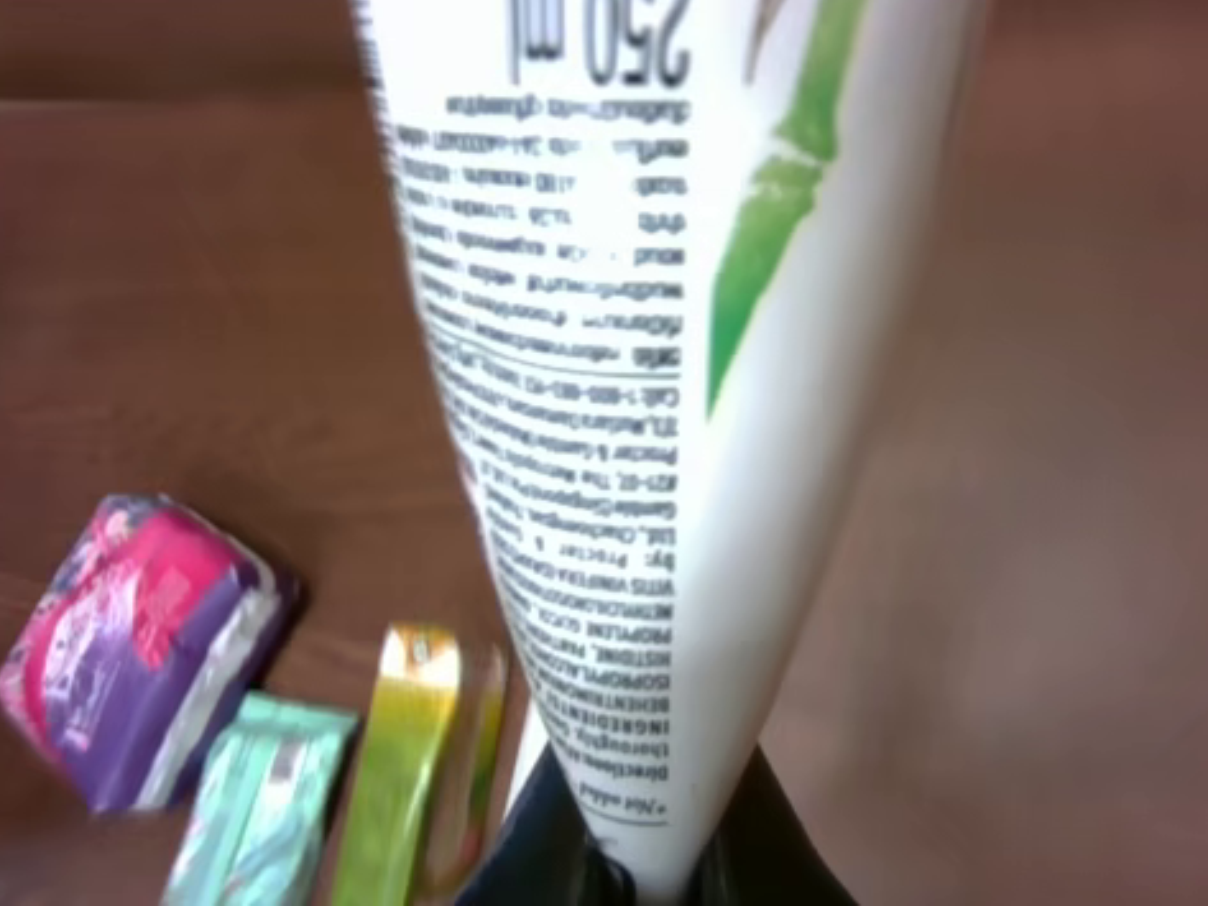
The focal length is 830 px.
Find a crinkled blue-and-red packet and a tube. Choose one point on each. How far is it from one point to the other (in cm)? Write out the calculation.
Crinkled blue-and-red packet: at (162, 613), depth ≈ 41.2 cm
Tube: at (662, 144), depth ≈ 4.6 cm
Gap in the image plane ≈ 26.6 cm
Depth gap = 41.2 − 4.6 = 36.6 cm
Straight-line distance = √(gap in the image plane² + depth gap²) = √(26.6² + 36.6²) = 45.2 cm
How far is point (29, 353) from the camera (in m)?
0.615
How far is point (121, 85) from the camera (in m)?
0.690
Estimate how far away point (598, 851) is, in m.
0.069
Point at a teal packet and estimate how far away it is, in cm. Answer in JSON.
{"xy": [254, 843], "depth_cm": 40.0}
